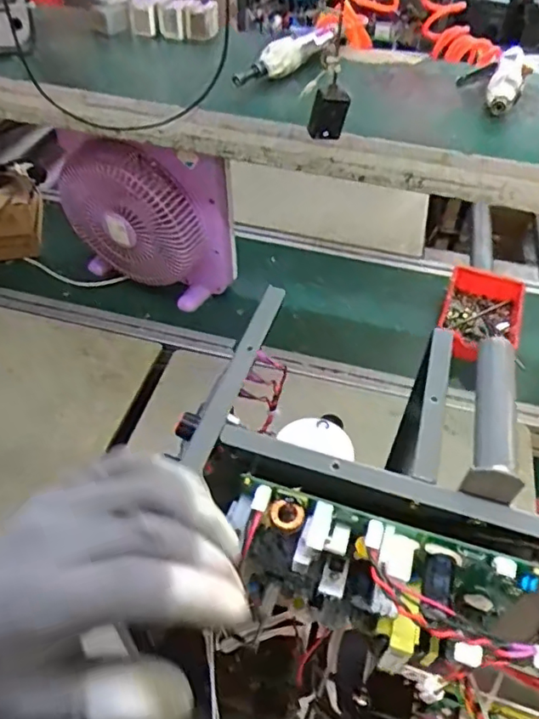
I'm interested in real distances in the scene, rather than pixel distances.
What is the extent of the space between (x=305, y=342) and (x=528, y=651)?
0.80m

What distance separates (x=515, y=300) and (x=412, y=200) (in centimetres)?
59.0

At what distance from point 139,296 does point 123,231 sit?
0.13 m

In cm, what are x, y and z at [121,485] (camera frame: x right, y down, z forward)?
(-6.1, 5.2, 22.8)

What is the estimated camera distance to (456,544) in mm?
333

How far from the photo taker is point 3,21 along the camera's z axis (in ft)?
2.81

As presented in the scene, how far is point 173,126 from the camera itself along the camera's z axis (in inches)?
28.65

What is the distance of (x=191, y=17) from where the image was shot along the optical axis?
31.99 inches

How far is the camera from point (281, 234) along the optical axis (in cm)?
129.6

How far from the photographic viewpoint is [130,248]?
1017mm

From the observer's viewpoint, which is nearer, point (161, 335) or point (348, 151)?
point (348, 151)

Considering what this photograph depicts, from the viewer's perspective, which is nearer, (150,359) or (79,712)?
(79,712)

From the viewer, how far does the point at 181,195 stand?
2.940 ft

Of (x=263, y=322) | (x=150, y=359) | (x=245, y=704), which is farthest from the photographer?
(x=150, y=359)

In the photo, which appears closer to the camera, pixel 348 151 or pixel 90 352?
pixel 348 151

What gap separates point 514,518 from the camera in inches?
12.95

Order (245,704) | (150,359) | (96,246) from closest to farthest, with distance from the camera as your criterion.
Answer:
(245,704) → (150,359) → (96,246)

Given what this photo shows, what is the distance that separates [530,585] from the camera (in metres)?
0.33

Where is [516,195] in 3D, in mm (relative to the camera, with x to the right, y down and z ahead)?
(301, -200, 678)

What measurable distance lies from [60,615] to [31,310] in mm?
999

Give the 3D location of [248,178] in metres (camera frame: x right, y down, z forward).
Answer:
(-0.044, -0.385, 1.182)

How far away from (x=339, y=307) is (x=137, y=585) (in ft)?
3.07

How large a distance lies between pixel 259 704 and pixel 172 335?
637 millimetres
